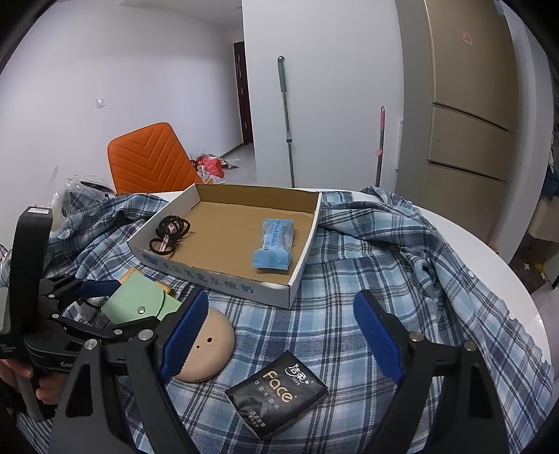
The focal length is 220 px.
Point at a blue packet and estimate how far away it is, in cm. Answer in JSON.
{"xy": [274, 254], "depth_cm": 24.2}
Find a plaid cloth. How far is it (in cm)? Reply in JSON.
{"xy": [383, 248], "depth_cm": 27.4}
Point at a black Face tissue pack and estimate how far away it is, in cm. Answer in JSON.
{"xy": [274, 396], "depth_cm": 12.1}
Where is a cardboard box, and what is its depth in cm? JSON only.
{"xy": [226, 216], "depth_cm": 35.2}
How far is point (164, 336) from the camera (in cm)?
7.1
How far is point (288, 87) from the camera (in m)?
1.073
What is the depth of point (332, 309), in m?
0.204
